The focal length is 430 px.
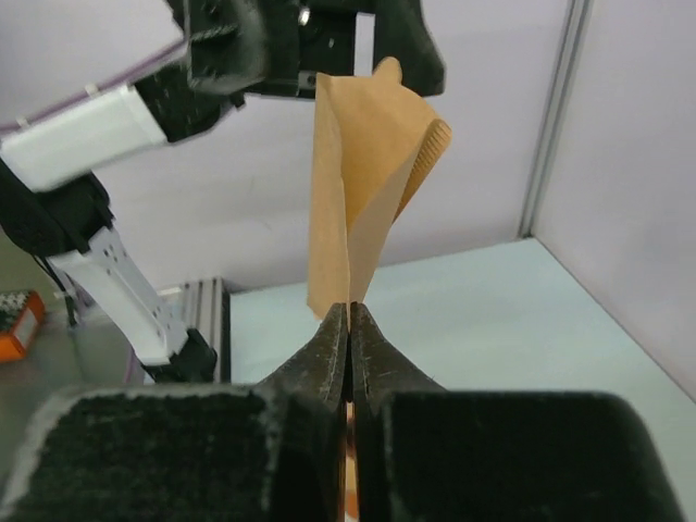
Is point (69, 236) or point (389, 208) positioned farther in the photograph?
point (69, 236)

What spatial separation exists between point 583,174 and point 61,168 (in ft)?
2.745

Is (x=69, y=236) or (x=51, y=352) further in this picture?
(x=51, y=352)

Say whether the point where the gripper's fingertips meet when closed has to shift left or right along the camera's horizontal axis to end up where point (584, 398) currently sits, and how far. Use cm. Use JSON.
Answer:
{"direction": "right", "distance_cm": 2.0}

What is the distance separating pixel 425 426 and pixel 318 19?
270 millimetres

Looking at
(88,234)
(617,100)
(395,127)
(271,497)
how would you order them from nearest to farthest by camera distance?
(271,497), (395,127), (88,234), (617,100)

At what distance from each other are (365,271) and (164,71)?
26.9cm

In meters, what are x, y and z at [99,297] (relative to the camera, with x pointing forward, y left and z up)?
(0.516, 0.310, -0.041)

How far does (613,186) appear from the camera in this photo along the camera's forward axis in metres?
0.745

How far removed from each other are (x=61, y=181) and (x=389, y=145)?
15.97 inches

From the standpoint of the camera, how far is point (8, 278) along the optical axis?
89.6 cm

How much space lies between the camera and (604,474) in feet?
0.099

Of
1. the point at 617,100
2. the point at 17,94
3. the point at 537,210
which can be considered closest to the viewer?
the point at 17,94

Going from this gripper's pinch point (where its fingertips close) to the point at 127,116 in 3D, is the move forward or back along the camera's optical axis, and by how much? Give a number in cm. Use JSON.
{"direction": "forward", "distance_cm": 20.0}

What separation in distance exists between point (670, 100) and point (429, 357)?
536 mm

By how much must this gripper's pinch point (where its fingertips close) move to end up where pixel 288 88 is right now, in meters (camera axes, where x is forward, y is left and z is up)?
(0.095, 0.036, 0.118)

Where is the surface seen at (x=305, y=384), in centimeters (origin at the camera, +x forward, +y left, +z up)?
(8.0, 0.9, -2.3)

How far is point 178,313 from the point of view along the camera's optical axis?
868 mm

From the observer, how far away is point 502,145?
0.889 m

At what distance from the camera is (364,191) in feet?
0.472

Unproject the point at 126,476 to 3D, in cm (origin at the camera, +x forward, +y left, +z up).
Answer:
(3.0, 1.6, -1.5)

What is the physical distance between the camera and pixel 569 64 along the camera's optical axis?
78.3 cm

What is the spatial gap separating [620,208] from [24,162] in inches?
33.45

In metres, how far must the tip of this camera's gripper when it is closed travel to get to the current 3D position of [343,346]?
0.046

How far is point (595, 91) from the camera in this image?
2.453ft

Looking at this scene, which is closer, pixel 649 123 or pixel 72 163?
pixel 72 163

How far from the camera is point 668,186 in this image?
2.096 feet
